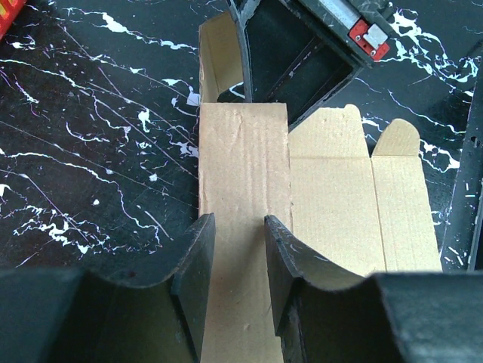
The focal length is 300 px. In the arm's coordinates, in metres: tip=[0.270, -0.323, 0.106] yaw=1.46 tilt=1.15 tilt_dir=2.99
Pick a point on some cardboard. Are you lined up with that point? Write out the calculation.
Cardboard: pixel (244, 140)
Going straight down, the gripper lands at: (238, 223)
Error right in the picture ≈ 0.002 m
Error up in the picture ≈ 0.046 m
Picture right, in the arm's axes = (cos(yaw), sin(yaw)) = (cos(1.46), sin(1.46)) = (0.111, 0.994)
Picture up, in the arm's axes = (-sin(yaw), cos(yaw)) = (-0.994, 0.111)
Move = error right × picture right + error up × picture up = 0.002 × (0.111, 0.994) + 0.046 × (-0.994, 0.111) = (-0.046, 0.007) m
Goal = tip + move = (0.270, -0.323) + (-0.046, 0.007) = (0.224, -0.316) m
Distance to move = √((-0.046)² + 0.007²) = 0.047 m
Lined up (within 0.02 m)? 0.047 ≥ 0.02, so no
